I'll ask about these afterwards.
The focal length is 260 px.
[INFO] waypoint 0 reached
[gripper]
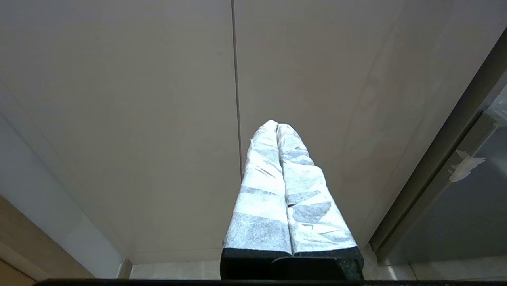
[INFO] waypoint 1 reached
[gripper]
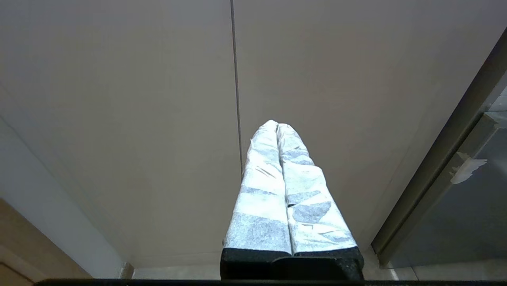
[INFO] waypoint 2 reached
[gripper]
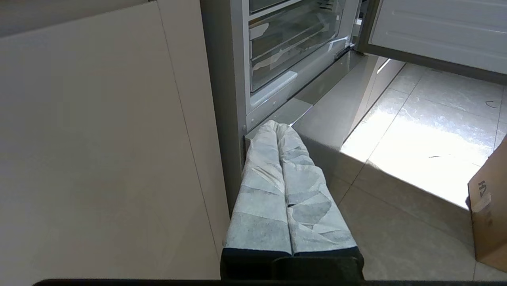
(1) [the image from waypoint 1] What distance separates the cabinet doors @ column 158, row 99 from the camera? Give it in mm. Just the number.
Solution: 656
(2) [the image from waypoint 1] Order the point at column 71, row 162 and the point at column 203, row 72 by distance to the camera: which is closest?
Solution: point at column 203, row 72
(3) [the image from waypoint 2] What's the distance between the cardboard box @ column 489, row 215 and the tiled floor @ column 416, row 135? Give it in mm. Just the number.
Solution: 622
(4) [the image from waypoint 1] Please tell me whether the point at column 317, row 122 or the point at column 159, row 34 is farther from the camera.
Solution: point at column 317, row 122
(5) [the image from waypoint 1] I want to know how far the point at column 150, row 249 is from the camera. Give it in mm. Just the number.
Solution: 1240
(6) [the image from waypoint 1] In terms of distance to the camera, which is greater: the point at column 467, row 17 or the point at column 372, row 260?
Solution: point at column 372, row 260
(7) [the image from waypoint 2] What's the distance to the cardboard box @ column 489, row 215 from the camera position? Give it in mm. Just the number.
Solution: 1019
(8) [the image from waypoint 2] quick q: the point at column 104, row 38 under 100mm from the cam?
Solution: Nope
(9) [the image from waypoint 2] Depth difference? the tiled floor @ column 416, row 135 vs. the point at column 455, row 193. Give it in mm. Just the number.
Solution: 290
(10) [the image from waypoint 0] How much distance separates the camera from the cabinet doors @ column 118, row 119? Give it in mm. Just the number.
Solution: 703
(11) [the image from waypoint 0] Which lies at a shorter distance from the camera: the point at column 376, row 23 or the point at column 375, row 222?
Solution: point at column 376, row 23
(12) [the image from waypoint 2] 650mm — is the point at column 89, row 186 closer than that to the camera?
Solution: Yep
